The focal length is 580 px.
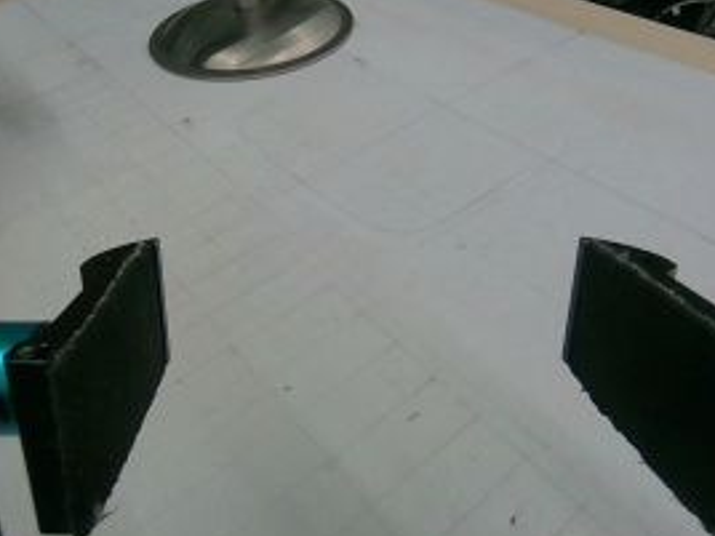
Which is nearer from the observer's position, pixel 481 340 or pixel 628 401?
pixel 628 401

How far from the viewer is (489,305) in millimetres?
229

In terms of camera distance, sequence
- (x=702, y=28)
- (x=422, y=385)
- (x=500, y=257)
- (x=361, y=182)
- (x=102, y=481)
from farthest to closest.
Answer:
1. (x=702, y=28)
2. (x=361, y=182)
3. (x=500, y=257)
4. (x=422, y=385)
5. (x=102, y=481)

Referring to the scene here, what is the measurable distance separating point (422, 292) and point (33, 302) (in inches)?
6.45

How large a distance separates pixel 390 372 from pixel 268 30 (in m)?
0.283

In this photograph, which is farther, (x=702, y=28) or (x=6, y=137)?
(x=702, y=28)

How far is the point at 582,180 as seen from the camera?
28.0 centimetres

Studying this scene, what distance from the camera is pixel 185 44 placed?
1.298 feet

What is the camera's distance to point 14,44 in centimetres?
42.2

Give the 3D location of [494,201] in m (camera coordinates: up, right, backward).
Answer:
(0.031, 0.062, -0.272)

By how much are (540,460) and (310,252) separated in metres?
0.121

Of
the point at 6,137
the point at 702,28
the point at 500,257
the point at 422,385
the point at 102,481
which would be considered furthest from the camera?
the point at 702,28

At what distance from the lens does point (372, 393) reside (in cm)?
20.3

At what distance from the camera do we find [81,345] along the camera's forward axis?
69 mm

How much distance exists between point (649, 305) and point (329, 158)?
23.1 cm

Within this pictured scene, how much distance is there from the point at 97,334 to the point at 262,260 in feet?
0.581

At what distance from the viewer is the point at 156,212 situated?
275mm

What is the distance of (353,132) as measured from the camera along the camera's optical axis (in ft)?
1.038

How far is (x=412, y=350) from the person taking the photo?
215mm

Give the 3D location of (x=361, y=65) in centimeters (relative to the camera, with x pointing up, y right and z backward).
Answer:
(13.0, 0.2, -37.0)

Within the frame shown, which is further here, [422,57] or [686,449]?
[422,57]

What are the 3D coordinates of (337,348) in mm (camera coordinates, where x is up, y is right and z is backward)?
(-30, -8, -217)

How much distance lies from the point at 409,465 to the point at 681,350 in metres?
0.119
